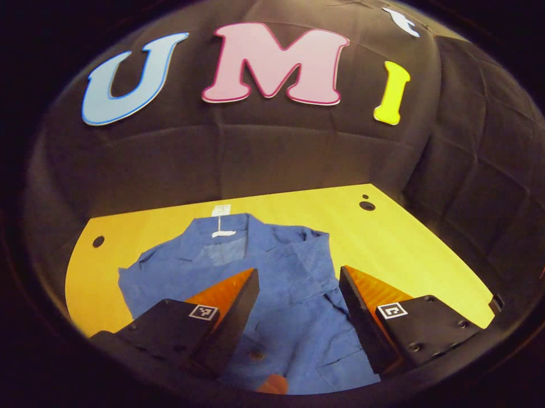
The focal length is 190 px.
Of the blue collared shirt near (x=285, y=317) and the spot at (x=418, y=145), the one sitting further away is the spot at (x=418, y=145).
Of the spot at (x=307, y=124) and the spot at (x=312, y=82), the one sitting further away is the spot at (x=307, y=124).
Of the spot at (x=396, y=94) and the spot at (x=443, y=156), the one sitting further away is the spot at (x=443, y=156).
